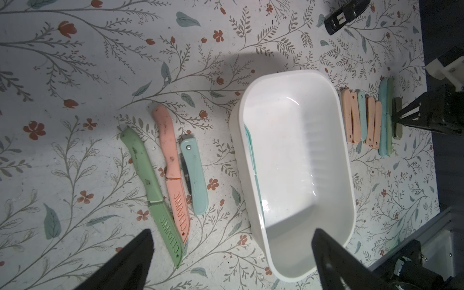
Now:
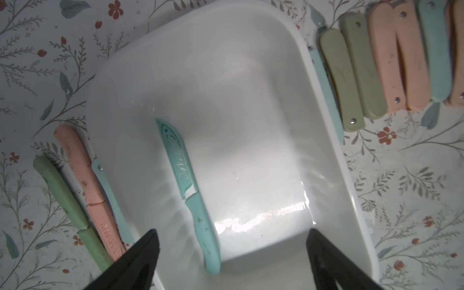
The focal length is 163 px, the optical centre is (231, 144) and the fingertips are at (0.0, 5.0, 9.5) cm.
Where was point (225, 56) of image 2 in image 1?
[283, 92]
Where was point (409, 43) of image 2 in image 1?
[354, 110]
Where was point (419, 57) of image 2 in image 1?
[358, 118]
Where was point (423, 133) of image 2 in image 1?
[356, 155]
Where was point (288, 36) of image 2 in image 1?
[333, 98]
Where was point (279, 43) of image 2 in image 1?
[323, 98]
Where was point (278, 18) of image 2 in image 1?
[332, 88]
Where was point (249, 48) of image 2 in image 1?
[298, 92]
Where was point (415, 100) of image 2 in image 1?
[356, 138]
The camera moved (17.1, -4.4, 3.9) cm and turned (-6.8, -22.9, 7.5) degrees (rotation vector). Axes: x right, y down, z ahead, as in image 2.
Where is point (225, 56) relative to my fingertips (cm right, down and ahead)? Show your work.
Match in image 1: (283, 92)
Lens distortion: small
Corrected for the turn = (283, 92) rotated by (6.8, 22.9, -7.5) degrees = (365, 39)
Disparity in x = 365 − 225 = 140 px
Pixels from centre = 365 − 231 = 134 px
Depth = (focal length × move right − pixels from centre × move ahead) / disparity = (163 × 17.1 − 134 × 3.9) / 140 = (2787.3 − 522.6) / 140 = 2264.7 / 140 = 16.2 cm
Right of the camera ≈ -0.6 cm
Down from the camera ≈ -8.2 cm
From the fingertips = (right, down, depth) − fingertips = (-0.6, -8.2, 16.2) − (0.0, 5.0, 9.5) = (-0.6, -13.2, 6.7) cm
Between the fingers? no
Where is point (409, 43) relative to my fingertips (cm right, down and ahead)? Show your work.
Match in image 1: (354, 110)
Lens distortion: small
Corrected for the turn = (354, 110) rotated by (6.8, 22.9, -7.5) degrees = (514, 28)
Disparity in x = 514 − 409 = 105 px
Pixels from centre = 514 − 231 = 283 px
Depth = (focal length × move right − pixels from centre × move ahead) / disparity = (163 × 17.1 − 283 × 3.9) / 105 = (2787.3 − 1103.7) / 105 = 1683.6 / 105 = 16.0 cm
Right of the camera ≈ 17.6 cm
Down from the camera ≈ -9.4 cm
From the fingertips = (right, down, depth) − fingertips = (17.6, -9.4, 16.0) − (0.0, 5.0, 9.5) = (17.6, -14.4, 6.5) cm
Between the fingers? no
